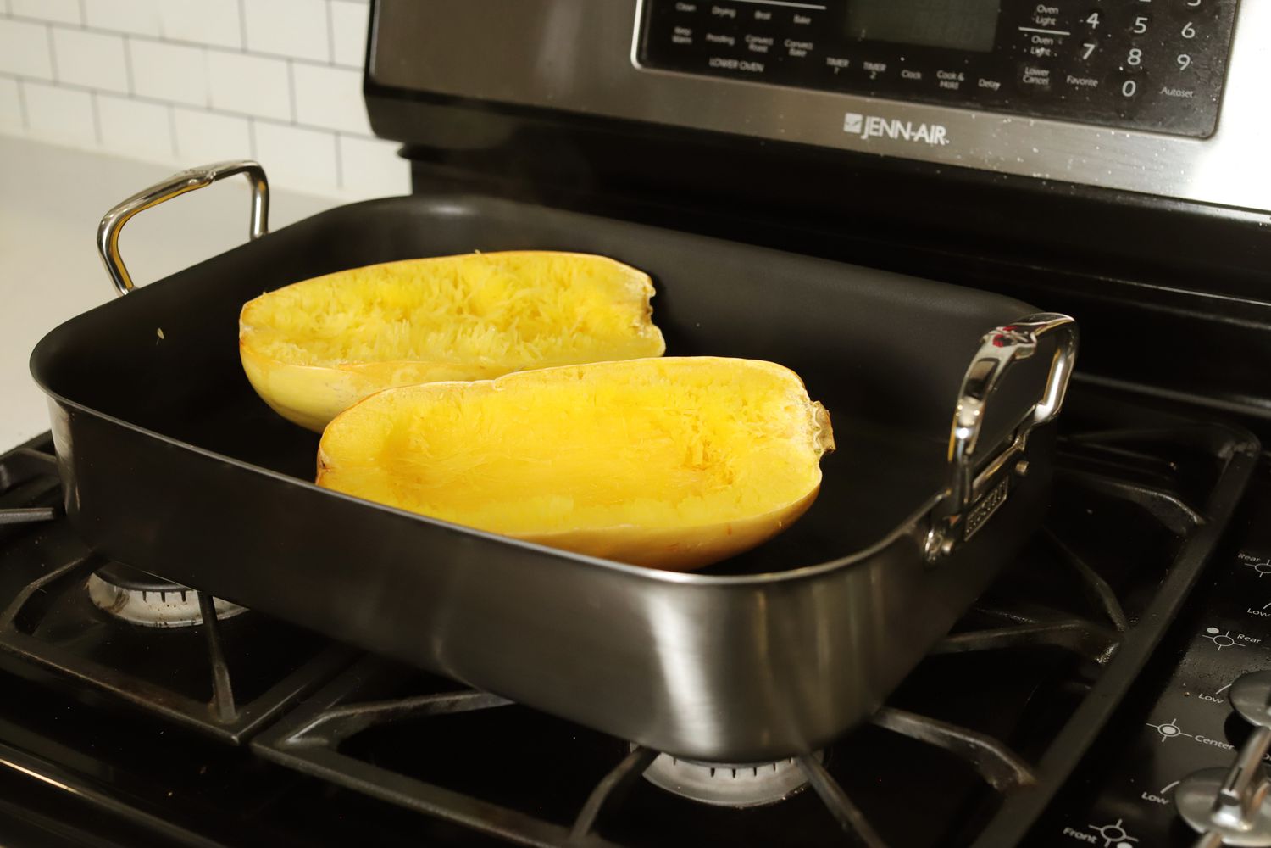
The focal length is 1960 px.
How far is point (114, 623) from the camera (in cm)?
85.5
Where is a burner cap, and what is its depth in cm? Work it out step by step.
Pixel: (729, 781)
Edge pixels: (645, 777), (806, 783)
Apparent size = √((806 - 645)² + (783 - 777)²) = 161 px
Actual size ≈ 6.3 cm
Distance = focal length × actual size / apparent size = 1960 × 6.3 / 161 = 76.7 cm
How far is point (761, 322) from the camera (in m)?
0.958
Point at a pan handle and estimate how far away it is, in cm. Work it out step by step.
Pixel: (970, 422)
Edge pixels: (935, 560), (1046, 313)
Apparent size = √((1046 - 935)² + (560 - 313)²) = 271 px
Actual size ≈ 10.1 cm
Distance = focal length × actual size / apparent size = 1960 × 10.1 / 271 = 73.0 cm
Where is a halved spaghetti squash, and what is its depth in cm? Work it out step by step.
Pixel: (596, 455)
Edge pixels: (318, 455), (825, 451)
Apparent size = √((825 - 318)² + (455 - 451)²) = 507 px
Actual size ≈ 21.9 cm
Distance = focal length × actual size / apparent size = 1960 × 21.9 / 507 = 84.7 cm
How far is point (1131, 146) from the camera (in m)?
0.892
